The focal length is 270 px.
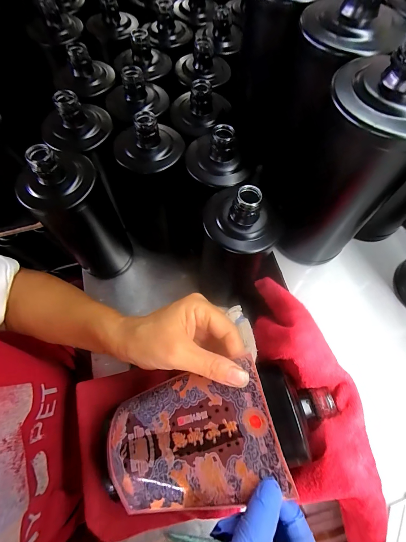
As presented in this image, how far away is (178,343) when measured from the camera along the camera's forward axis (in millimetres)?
213

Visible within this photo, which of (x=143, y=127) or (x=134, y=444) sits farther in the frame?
(x=143, y=127)

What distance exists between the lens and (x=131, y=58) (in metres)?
0.365

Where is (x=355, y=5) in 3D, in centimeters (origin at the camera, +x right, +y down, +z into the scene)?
(10.5, -18.3, 18.7)

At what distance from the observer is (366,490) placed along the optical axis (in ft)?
0.657

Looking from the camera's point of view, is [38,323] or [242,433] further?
[38,323]

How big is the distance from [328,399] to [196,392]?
0.112 metres

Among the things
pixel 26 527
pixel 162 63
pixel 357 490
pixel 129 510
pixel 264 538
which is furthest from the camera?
pixel 162 63

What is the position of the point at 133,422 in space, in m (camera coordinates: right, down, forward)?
(-0.059, 0.127, 0.229)

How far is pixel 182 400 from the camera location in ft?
0.737

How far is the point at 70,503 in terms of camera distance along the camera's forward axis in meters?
0.338

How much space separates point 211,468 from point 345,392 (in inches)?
5.04

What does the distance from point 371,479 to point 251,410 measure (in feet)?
0.338

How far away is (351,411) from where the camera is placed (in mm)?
222

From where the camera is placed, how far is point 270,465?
19.3 centimetres

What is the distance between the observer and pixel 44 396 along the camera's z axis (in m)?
0.298

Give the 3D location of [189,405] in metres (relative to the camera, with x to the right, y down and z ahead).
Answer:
(-0.011, 0.110, 0.222)

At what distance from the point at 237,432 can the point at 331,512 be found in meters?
0.210

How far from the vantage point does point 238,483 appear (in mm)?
196

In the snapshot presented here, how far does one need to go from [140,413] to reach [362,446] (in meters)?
0.179

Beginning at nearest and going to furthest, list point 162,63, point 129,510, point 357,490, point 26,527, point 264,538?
point 264,538 → point 357,490 → point 129,510 → point 26,527 → point 162,63

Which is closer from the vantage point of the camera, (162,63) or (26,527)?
(26,527)

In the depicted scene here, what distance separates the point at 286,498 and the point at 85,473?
196 millimetres
